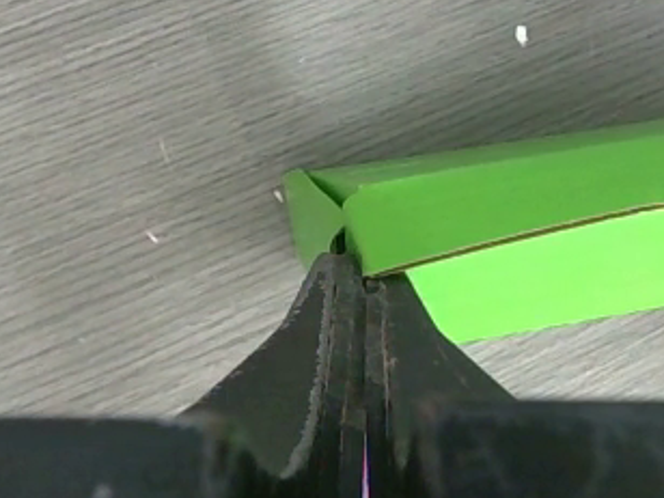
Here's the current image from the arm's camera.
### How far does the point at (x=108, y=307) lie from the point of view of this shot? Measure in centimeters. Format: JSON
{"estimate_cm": 22.7}

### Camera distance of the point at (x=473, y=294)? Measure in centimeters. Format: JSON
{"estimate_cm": 15.6}

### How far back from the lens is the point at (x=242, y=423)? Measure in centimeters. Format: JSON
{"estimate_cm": 8.1}

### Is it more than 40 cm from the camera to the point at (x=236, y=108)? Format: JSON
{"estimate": false}

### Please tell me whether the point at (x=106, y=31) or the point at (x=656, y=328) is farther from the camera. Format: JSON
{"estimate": "point at (x=656, y=328)"}

